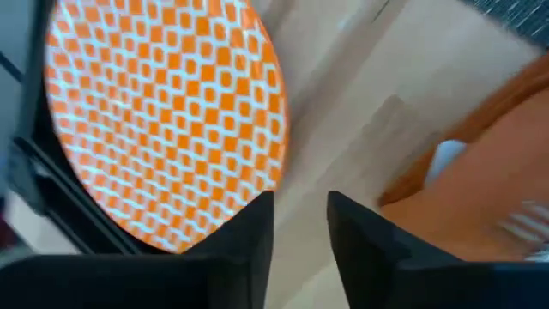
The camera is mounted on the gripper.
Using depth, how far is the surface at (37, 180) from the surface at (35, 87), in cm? 9.3 centimetres.
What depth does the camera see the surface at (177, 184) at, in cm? 21.2 centimetres.
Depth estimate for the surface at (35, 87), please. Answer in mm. 232 millimetres.
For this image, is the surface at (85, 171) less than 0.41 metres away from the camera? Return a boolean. True
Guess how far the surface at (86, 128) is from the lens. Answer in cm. 22.3 centimetres.
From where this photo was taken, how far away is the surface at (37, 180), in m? 0.267 metres.
